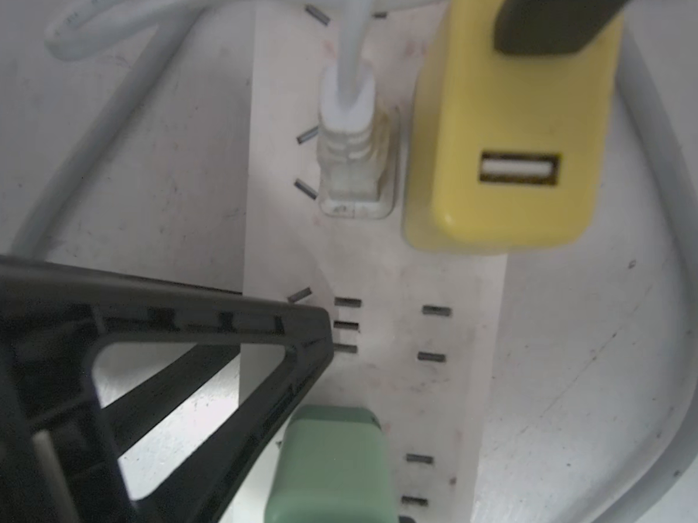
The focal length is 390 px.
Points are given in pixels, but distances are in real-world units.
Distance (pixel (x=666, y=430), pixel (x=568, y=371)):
0.037 meters.
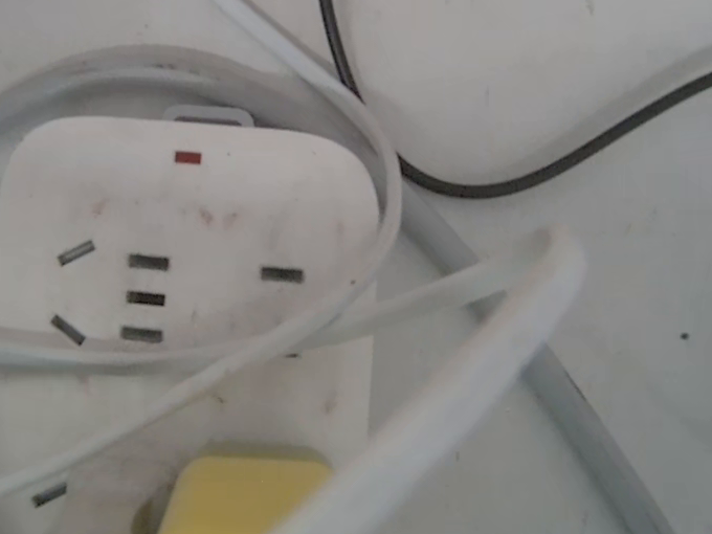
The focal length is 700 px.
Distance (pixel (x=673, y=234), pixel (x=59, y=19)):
0.141 meters.
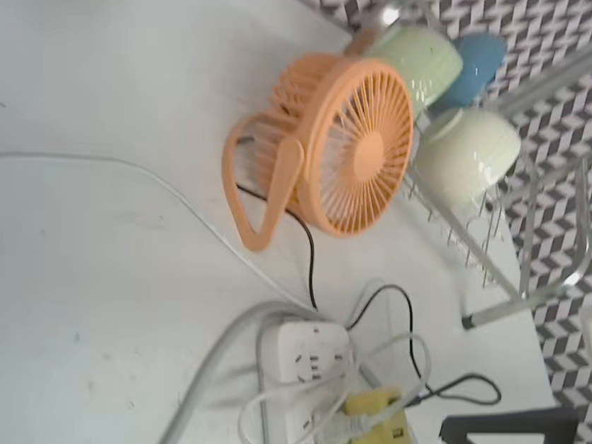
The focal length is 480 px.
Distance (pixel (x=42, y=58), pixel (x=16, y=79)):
0.026 meters.
